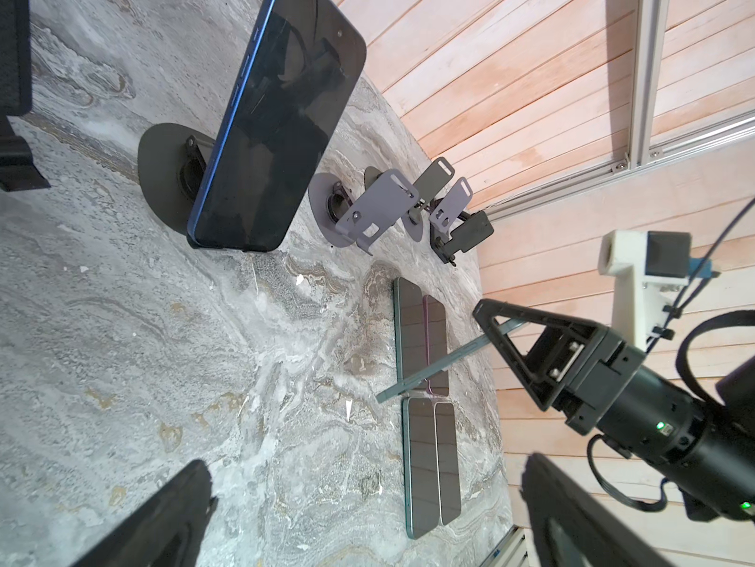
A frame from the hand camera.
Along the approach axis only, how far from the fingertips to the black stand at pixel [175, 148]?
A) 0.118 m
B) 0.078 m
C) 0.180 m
C

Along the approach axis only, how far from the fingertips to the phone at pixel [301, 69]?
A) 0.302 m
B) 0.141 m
B

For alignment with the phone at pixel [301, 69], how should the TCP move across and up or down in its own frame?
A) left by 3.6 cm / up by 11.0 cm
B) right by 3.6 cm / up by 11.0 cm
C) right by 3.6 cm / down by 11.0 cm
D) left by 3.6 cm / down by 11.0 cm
A

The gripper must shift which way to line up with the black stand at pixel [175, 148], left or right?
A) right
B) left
B

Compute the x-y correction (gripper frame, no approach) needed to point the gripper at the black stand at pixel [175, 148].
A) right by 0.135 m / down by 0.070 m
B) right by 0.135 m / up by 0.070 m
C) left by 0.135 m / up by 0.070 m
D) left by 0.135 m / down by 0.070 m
C

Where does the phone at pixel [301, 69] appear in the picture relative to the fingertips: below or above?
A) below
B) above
B

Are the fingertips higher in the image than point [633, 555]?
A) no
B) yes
B

